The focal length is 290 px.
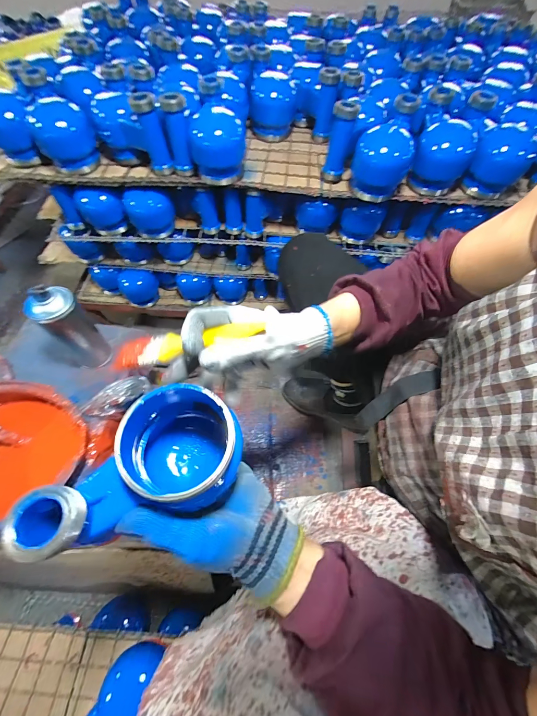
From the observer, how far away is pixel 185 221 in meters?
0.668

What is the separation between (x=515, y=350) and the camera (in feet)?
0.725

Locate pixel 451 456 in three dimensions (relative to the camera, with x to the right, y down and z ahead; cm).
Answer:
(17.3, 9.3, 27.3)

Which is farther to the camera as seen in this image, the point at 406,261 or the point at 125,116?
the point at 125,116

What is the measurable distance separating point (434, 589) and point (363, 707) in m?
0.141

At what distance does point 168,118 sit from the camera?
472mm

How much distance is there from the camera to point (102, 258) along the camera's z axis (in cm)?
75.4

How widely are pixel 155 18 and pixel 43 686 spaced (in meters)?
1.412

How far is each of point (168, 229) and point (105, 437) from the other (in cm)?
44.8

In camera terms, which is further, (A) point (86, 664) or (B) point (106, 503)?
(A) point (86, 664)

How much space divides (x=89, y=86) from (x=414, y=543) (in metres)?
0.918

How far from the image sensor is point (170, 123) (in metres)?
0.478

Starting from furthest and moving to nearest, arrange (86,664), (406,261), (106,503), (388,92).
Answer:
(388,92), (86,664), (406,261), (106,503)

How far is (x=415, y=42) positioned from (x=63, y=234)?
2.994 ft

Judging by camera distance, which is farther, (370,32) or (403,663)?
(370,32)

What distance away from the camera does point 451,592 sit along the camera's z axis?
1.012 ft

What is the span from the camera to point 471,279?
12.30 inches

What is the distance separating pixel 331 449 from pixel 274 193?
0.615 metres

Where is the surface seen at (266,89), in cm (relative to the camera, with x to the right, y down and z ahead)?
(-0.5, -54.0, 58.2)

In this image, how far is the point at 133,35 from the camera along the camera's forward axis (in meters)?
0.664

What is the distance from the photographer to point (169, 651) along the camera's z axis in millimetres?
336

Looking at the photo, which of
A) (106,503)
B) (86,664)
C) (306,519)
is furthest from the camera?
(86,664)

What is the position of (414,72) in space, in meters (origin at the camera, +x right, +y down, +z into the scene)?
(0.294, -0.573, 0.580)
